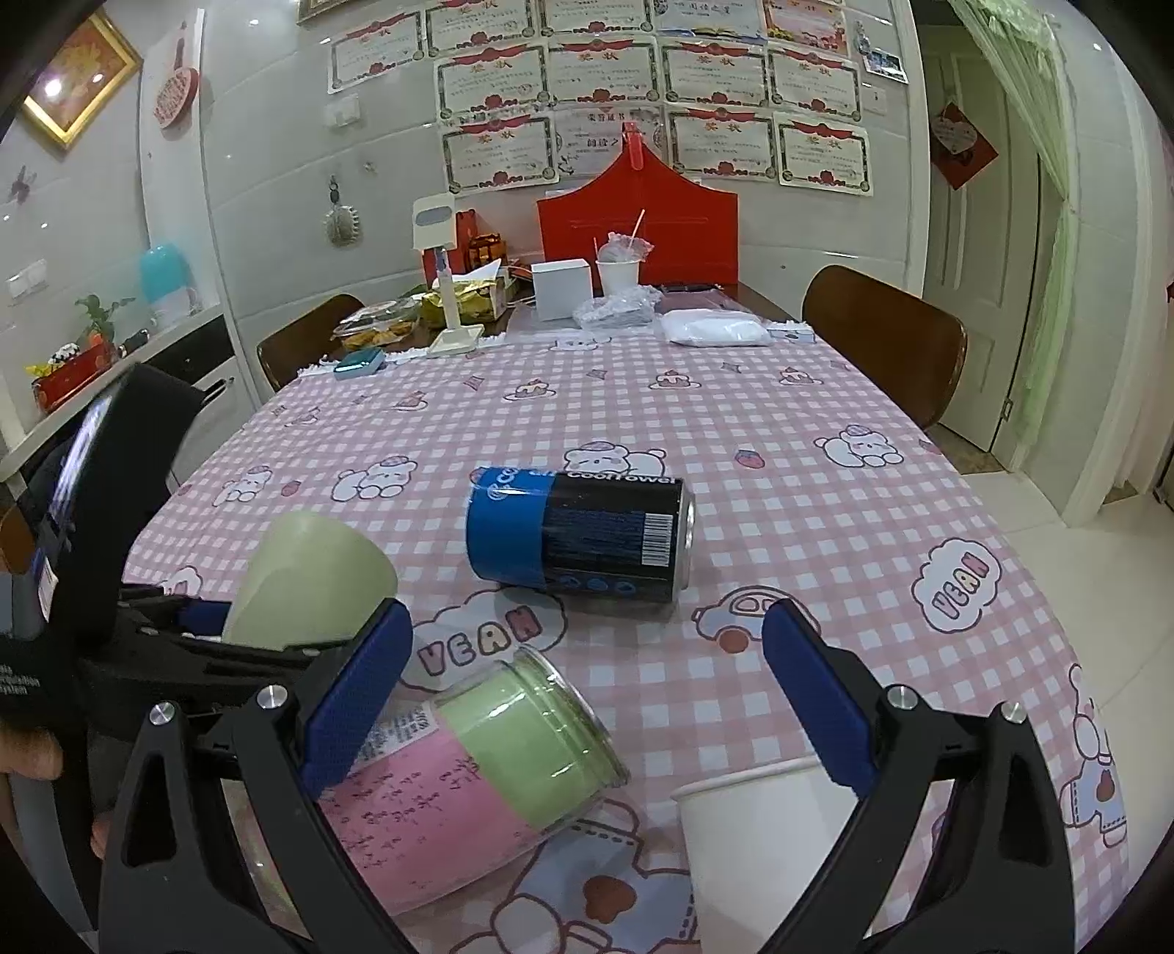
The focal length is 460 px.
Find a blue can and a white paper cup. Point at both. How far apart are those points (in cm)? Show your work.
Blue can: at (560, 531), depth ≈ 21.7 cm
White paper cup: at (760, 829), depth ≈ 9.2 cm
Difference in the image plane ≈ 9.6 cm
Depth difference = 21.7 - 9.2 = 12.5 cm
Straight-line distance = √(difference in the image plane² + depth difference²) = √(9.6² + 12.5²) = 15.8 cm
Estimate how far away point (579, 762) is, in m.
0.123
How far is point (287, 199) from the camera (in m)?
0.900
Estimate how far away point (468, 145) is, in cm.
86.7
